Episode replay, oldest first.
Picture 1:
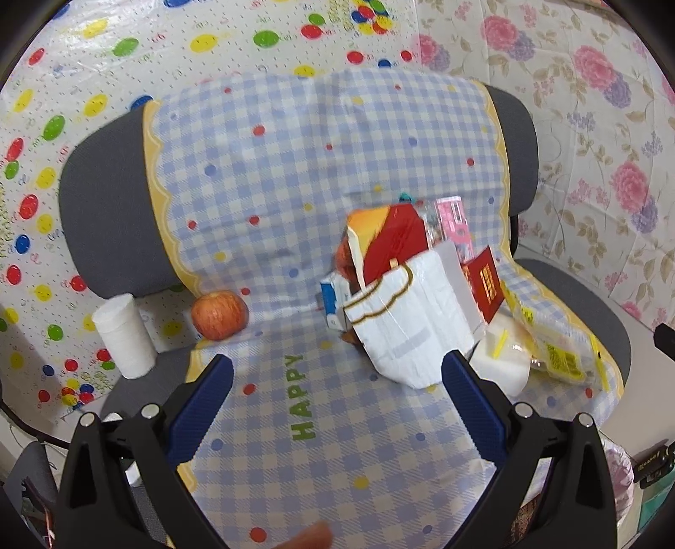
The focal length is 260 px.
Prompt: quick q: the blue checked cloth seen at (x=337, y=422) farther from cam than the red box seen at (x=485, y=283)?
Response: no

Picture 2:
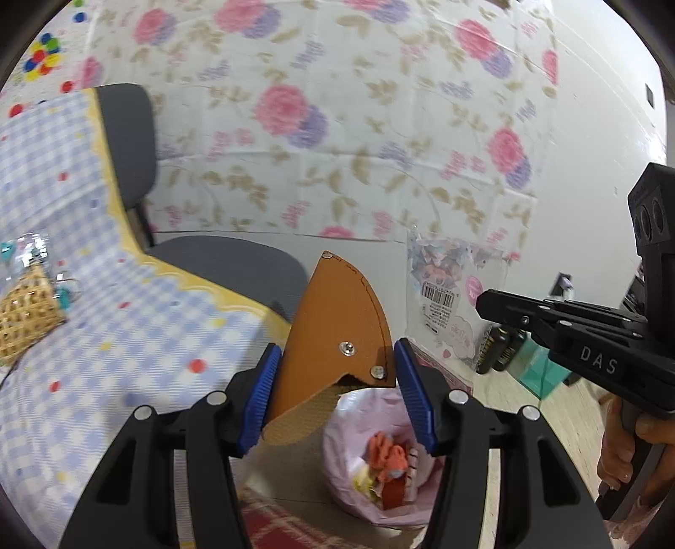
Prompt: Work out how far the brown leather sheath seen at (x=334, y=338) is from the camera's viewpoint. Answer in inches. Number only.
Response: 4.8

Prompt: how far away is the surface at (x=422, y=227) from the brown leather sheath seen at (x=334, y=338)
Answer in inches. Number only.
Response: 20.0

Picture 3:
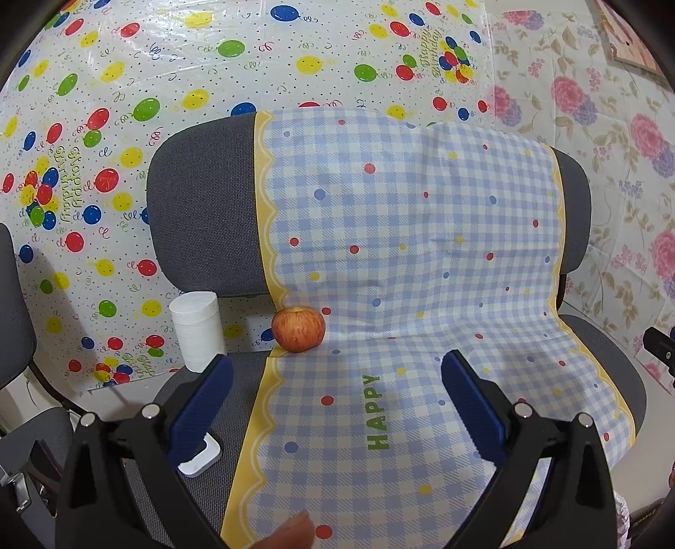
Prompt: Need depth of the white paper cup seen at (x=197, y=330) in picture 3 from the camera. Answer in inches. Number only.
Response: 12.2

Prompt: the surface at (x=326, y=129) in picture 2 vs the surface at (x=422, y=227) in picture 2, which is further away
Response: surface at (x=422, y=227) in picture 2

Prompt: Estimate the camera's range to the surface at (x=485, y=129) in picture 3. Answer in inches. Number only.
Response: 13.7

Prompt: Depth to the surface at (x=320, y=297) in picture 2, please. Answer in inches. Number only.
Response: 5.8

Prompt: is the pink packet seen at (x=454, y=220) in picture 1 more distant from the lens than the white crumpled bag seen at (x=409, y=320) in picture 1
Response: yes

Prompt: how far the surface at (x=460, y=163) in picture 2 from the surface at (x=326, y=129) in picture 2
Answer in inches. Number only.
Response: 11.4

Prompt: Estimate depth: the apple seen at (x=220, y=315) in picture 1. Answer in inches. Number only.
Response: 12.7

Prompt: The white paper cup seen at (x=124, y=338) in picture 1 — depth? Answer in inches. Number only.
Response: 10.0

